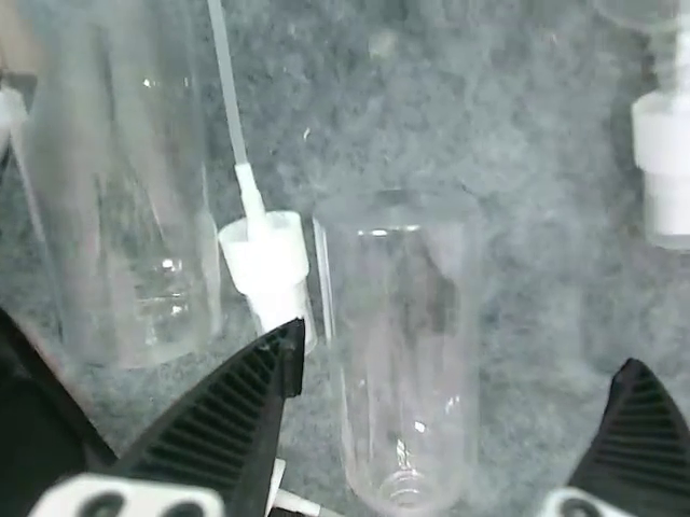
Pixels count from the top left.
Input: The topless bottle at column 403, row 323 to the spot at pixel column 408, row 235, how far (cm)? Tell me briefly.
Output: I get 3.1 cm.
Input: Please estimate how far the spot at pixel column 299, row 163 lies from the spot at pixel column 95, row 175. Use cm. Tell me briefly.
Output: Just about 6.0 cm.
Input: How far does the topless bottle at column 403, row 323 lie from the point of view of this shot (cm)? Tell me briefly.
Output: Looks like 16.2 cm.
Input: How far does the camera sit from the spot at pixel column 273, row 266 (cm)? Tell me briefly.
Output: 13.5 cm, roughly.
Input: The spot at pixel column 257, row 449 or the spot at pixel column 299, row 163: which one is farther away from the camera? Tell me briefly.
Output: The spot at pixel column 299, row 163, I'd say.
